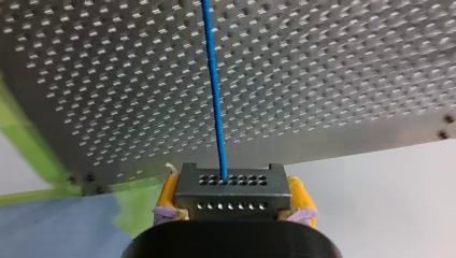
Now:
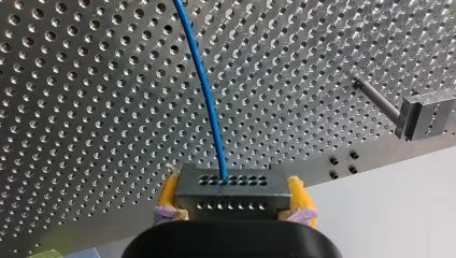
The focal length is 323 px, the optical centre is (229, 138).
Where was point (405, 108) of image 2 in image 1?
out of view
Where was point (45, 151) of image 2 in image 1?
[171, 77]
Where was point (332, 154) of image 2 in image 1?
[450, 111]
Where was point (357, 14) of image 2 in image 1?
out of view
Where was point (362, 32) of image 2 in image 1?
out of view
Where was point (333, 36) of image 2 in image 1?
out of view
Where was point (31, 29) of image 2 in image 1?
out of view
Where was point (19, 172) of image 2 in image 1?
[143, 96]
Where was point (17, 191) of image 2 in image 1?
[137, 116]
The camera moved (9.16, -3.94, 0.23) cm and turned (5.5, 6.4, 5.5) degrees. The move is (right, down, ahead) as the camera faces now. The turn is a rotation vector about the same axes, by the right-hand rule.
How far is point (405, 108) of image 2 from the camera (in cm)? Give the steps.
Match in image 1: out of view, so can't triangulate
Estimated depth: about 28.3 cm
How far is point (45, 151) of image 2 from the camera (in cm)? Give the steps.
Match in image 1: (171, 77)
Lens distortion: small
Without the rotation = (171, 77) rotated by (-5.5, -6.4, -5.5) degrees = (130, 115)
Parallax in x = 130 - 45 = 85 px
Pixels from centre = 130 - 229 = -99 px
Depth = (focal length * move right - pixels from centre * move ahead) / parallax = (323 * 9.16 - (-99) * 0.23) / 85 = (2958.68 - (-22.77)) / 85 = 2981.45 / 85 = 35.1 cm
